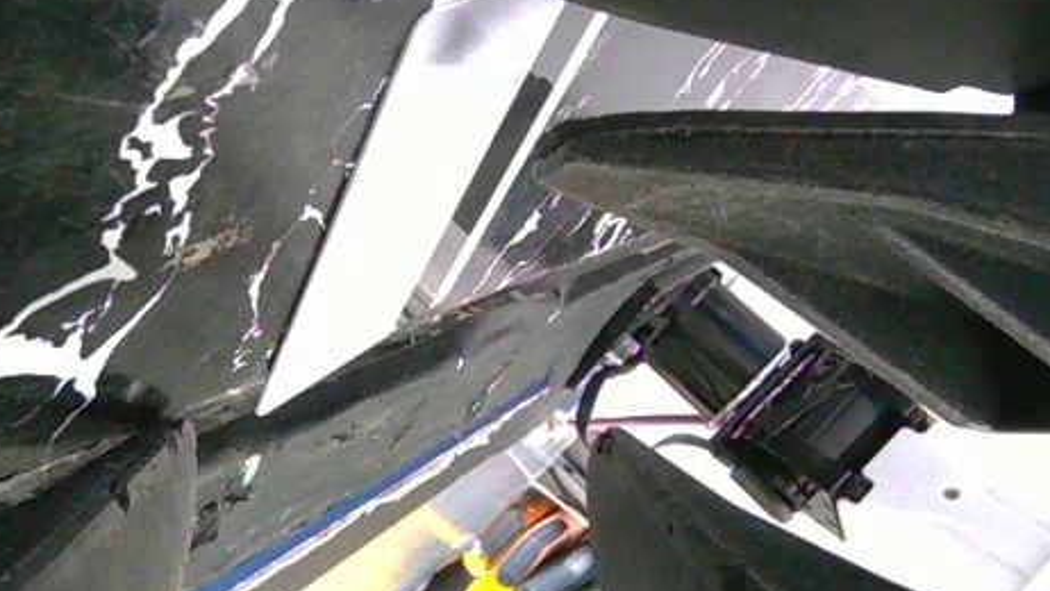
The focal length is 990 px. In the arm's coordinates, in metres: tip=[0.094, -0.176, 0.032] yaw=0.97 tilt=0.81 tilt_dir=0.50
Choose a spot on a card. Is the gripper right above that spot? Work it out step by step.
Card: pixel (410, 198)
Where the gripper would land: (284, 331)
Error right in the picture ≈ 0.027 m
Error up in the picture ≈ 0.010 m
Picture right, in the arm's axes = (cos(yaw), sin(yaw)) = (cos(0.97), sin(0.97)) = (0.565, 0.825)
Picture up, in the arm's axes = (-sin(yaw), cos(yaw)) = (-0.825, 0.565)
Move = error right × picture right + error up × picture up = 0.027 × (0.565, 0.825) + 0.010 × (-0.825, 0.565) = (0.007, 0.028) m
New position = tip + move = (0.094, -0.176) + (0.007, 0.028) = (0.101, -0.148) m
Distance to move = √(0.007² + 0.028²) = 0.029 m
Lined up (within 0.02 m)? 0.029 ≥ 0.02, so no
